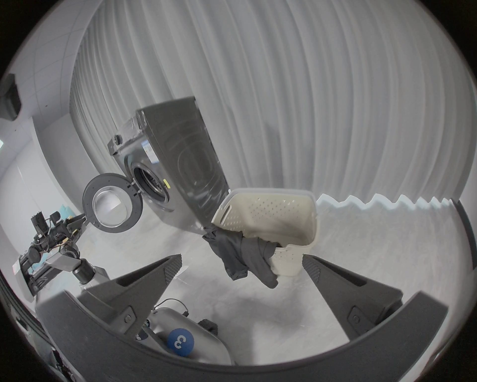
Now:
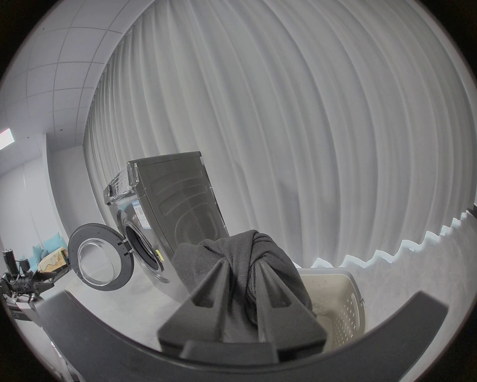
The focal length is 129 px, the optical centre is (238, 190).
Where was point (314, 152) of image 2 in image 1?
[296, 98]
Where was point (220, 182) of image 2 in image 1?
[213, 123]
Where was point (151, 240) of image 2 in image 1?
[159, 173]
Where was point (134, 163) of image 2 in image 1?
[141, 110]
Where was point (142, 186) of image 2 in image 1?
[149, 128]
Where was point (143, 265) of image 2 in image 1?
[150, 202]
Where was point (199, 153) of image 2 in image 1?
[193, 97]
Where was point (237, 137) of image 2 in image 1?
[227, 82]
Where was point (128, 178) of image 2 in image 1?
[138, 123]
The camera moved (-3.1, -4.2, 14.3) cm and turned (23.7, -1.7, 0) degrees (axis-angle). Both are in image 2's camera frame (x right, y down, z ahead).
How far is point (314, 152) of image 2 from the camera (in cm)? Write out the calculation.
In image 1: (296, 98)
Lens distortion: too large to triangulate
Depth ≈ 50.0 cm
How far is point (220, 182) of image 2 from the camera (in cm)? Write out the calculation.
In image 1: (213, 123)
Lens distortion: too large to triangulate
Depth ≈ 72.6 cm
